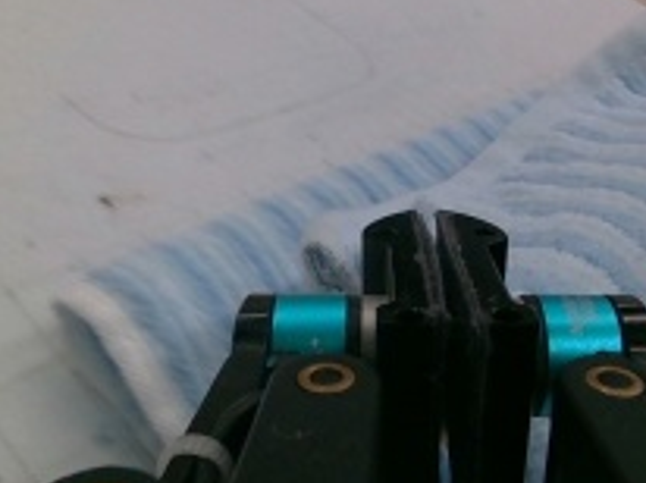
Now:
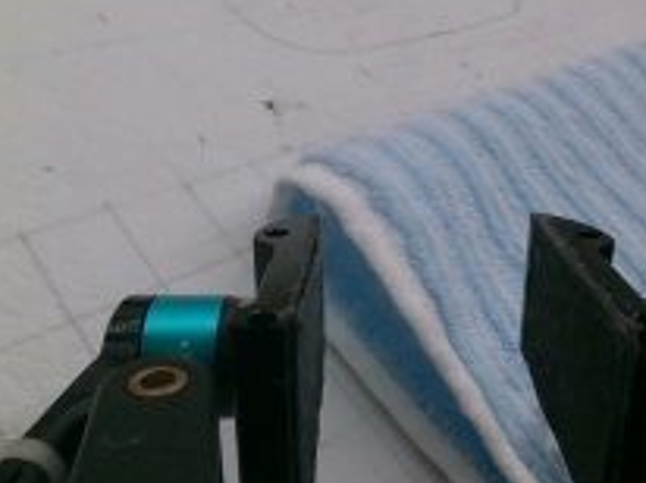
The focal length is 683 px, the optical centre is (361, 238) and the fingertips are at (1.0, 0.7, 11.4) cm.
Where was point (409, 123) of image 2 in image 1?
[223, 218]
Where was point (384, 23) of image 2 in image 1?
[231, 104]
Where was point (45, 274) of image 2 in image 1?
out of view
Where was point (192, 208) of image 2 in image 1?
[14, 315]
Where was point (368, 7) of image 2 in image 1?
[216, 90]
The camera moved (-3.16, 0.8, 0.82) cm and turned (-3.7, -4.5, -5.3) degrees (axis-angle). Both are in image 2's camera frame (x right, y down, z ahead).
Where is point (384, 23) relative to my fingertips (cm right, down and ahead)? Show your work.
Same point in image 1: (231, 104)
Lens distortion: small
Without the rotation = (231, 104) rotated by (3.7, 4.5, 5.3) degrees = (299, 50)
Parallax in x = 299 - 384 = -85 px
Pixels from centre = 299 - 361 = -62 px
Depth = (focal length · move right - pixels from centre · move ahead) / parallax = (683 · (-3.16) - (-62) · 0.82) / (-85) = (-2158.28 - (-50.84)) / (-85) = -2107.44 / (-85) = 24.8 cm
Right of the camera = (x - centre x) · depth / focal length = (384 - 361) · 24.8 / 683 = 0.8 cm
Down from the camera = (y - centre y) · depth / focal length = (23 - 238) · 24.8 / 683 = -7.8 cm
Offset = (right, down, depth) - fingertips = (0.8, -7.8, 24.8) - (1.0, 0.7, 11.4) = (-0.2, -8.5, 13.4) cm
Between the fingers? no
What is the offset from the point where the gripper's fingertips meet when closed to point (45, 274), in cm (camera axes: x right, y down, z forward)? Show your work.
Same point in image 1: out of view, so can't triangulate
Depth by eye ≈ 13.9 cm
Right of the camera = (x - centre x) · depth / focal length = (45 - 361) · 13.9 / 683 = -6.4 cm
Down from the camera = (y - centre y) · depth / focal length = (274 - 238) · 13.9 / 683 = 0.7 cm
Offset = (right, down, depth) - fingertips = (-6.4, 0.7, 13.9) - (1.0, 0.7, 11.4) = (-7.4, 0.0, 2.5) cm
Between the fingers? no
